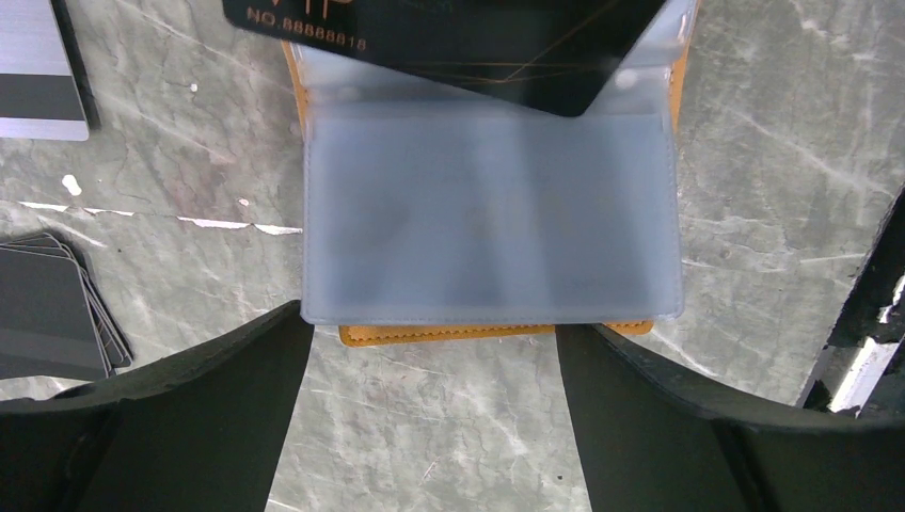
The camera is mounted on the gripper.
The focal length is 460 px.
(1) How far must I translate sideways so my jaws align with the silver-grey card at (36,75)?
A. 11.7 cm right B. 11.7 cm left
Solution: B
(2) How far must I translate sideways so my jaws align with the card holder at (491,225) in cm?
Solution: 1.6 cm right
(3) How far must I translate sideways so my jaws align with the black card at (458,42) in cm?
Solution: 0.7 cm right
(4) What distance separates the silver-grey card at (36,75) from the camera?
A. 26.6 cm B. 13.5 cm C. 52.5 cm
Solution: B
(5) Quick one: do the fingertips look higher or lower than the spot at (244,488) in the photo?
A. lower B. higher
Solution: B
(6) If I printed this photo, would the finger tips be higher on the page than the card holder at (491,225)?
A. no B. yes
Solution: A
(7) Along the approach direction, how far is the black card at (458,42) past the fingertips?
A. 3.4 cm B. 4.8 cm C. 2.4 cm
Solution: C
